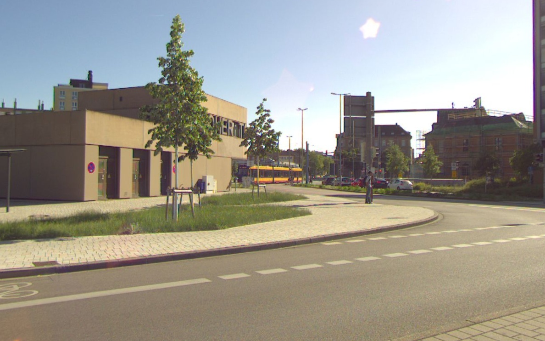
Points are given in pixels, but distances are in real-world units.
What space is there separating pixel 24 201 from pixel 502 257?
1951 cm

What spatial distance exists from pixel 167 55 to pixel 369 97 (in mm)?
16623

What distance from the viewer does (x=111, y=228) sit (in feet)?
37.0

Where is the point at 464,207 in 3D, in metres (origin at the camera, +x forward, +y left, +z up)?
(21.00, -8.42, -1.54)

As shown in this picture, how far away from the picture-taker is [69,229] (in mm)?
10926

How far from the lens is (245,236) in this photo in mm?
9805

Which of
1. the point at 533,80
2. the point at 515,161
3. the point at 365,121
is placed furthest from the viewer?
the point at 533,80

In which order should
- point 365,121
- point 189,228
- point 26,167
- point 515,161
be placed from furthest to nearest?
point 515,161, point 365,121, point 26,167, point 189,228

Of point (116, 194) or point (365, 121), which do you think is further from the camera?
point (365, 121)

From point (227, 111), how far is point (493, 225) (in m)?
28.6

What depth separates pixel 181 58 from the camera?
13.3m

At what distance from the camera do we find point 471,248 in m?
9.09

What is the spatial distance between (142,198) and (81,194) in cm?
318

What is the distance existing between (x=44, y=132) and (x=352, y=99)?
1744 cm

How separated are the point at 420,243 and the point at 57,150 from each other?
19695 mm

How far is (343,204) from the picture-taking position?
2101cm

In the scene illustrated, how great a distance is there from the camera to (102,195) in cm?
2402

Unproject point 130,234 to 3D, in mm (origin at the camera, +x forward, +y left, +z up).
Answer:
(10251, 3288, -1424)

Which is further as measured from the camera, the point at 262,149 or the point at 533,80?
the point at 533,80

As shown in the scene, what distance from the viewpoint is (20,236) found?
1017 cm

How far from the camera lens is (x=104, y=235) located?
990 cm

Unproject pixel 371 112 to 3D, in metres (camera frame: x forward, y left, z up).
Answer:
(27.37, -5.80, 3.31)

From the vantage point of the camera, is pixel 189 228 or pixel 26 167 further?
pixel 26 167
